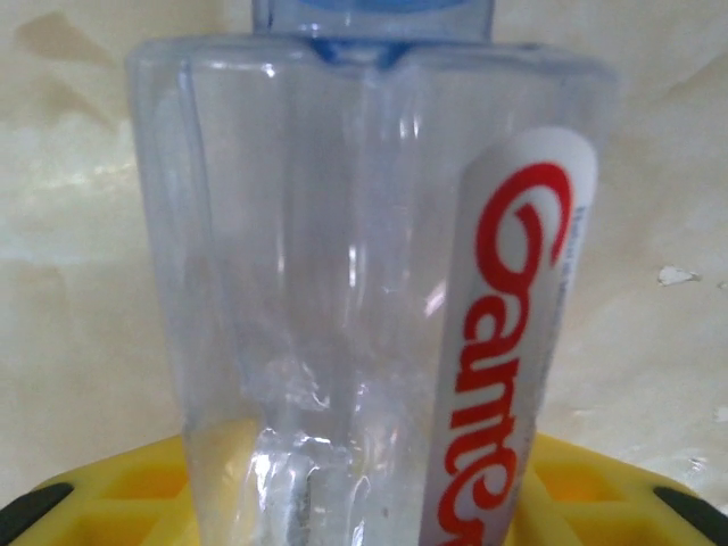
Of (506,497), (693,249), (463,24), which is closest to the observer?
(506,497)

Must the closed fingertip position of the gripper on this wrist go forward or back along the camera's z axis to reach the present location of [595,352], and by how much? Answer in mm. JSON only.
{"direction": "forward", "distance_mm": 23}

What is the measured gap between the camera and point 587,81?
95 mm

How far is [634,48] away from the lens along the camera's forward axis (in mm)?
89

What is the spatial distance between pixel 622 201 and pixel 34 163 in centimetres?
12.4

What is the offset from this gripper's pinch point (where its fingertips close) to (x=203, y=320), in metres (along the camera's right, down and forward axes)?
(-0.040, -0.023, 0.020)

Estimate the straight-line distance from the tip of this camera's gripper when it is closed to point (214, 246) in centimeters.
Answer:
5.6

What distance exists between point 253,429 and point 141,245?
0.04m

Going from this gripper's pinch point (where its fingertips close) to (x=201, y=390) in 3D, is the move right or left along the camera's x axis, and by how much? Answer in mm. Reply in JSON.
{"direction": "left", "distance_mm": 42}

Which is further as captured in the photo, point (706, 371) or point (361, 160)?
point (706, 371)

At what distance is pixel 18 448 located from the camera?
111 mm

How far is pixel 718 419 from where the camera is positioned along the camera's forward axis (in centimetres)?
13.1

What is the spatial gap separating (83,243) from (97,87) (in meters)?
0.03

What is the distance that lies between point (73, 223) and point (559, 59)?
108 millimetres

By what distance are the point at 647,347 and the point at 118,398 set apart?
0.14 m

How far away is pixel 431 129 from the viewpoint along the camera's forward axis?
9.2cm

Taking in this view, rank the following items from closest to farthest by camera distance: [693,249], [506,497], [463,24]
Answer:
[506,497], [463,24], [693,249]

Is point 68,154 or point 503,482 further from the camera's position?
point 68,154

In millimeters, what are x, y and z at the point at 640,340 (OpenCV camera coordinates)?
(75, 17, 117)

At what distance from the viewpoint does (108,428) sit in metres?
0.11

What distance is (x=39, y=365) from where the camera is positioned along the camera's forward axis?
103mm

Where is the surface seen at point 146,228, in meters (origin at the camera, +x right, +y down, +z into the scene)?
(-0.044, -0.010, 0.093)

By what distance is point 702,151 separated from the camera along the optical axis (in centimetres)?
9.9

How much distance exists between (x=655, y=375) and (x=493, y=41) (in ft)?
0.32

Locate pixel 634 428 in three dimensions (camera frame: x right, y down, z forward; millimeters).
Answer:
(81, 44, 129)

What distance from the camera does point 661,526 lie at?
5.6cm

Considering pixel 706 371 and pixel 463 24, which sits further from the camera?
pixel 706 371
